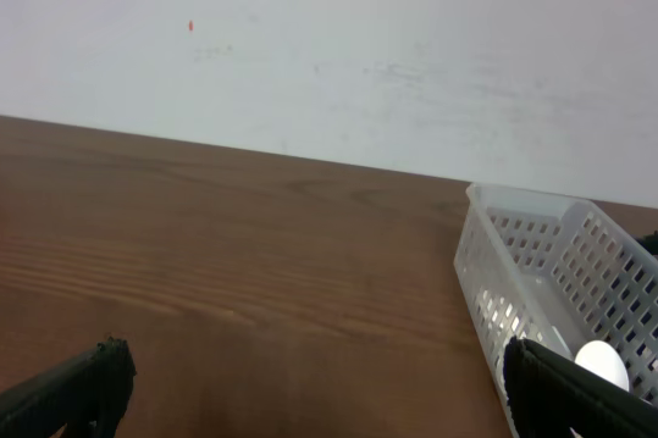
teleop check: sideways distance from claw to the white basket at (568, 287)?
For the fingers to line up with the white basket at (568, 287), the hand should shift 9.8 inches to the right.
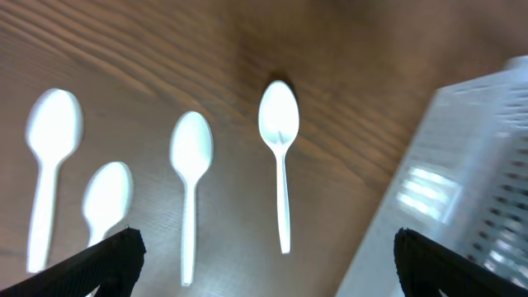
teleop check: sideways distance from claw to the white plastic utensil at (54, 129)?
For the fingers to line up with the white plastic utensil at (54, 129), the hand should shift 7.4 inches to the left.
